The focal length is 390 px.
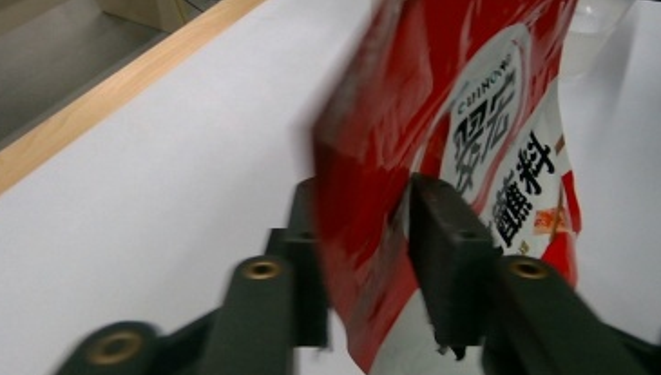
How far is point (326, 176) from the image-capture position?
6.7 centimetres

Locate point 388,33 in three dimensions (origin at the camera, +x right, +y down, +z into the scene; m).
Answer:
(0.011, -0.030, 0.077)

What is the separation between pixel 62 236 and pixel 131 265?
0.221 feet

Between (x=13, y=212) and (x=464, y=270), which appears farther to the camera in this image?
(x=13, y=212)

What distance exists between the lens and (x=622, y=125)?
309 millimetres

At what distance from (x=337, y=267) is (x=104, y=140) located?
34.8cm

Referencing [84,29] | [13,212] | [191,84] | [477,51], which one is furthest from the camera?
[84,29]

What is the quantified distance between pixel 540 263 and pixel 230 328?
2.16 inches

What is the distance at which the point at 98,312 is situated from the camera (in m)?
0.250

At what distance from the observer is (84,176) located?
1.070 ft

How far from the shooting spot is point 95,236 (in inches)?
11.32

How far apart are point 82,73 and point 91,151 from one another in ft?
4.719

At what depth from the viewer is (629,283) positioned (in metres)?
0.230

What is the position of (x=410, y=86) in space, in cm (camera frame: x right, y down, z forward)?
(1.9, -2.5, 9.5)

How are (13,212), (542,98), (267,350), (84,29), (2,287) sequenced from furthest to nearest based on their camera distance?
(84,29) > (13,212) > (2,287) > (542,98) > (267,350)

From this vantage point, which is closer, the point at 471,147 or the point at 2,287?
the point at 471,147

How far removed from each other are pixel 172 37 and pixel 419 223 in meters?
0.499

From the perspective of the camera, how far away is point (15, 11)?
111.4 cm

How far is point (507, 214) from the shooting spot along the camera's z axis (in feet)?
0.548

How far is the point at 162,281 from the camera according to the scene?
0.260 metres

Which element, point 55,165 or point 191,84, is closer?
point 55,165

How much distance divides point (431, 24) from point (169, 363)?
0.089m

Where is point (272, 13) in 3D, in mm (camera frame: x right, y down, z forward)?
(-69, -208, 467)
